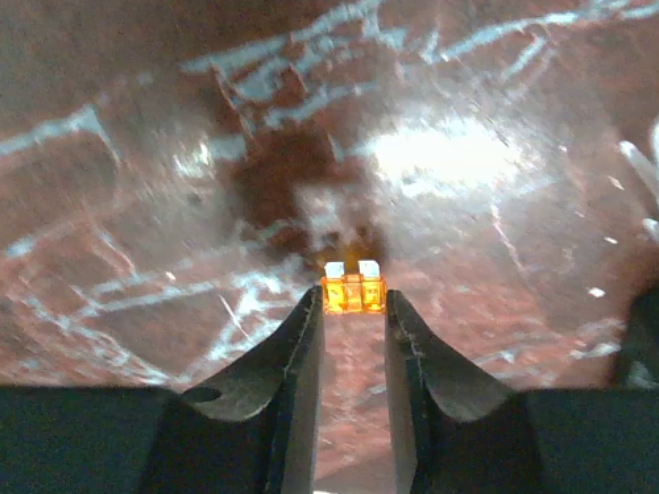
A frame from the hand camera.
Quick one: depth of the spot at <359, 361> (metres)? 0.183 metres.
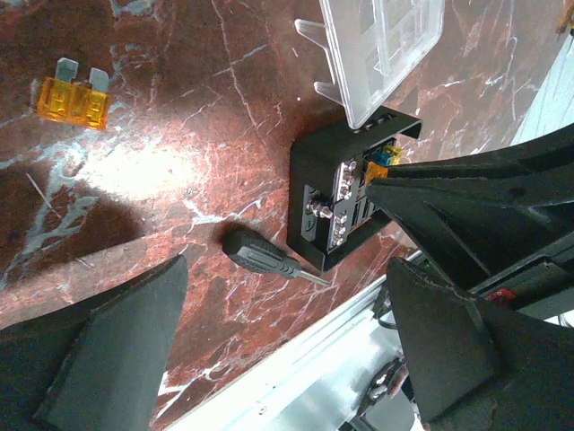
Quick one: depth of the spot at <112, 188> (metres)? 0.132 metres.
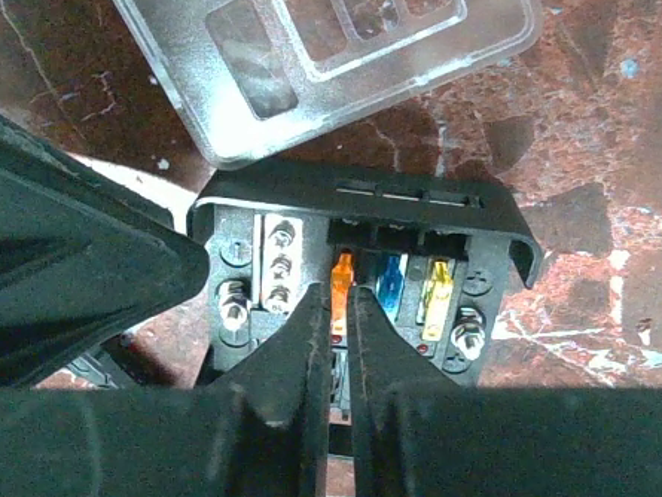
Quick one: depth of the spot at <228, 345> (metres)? 0.171 metres.
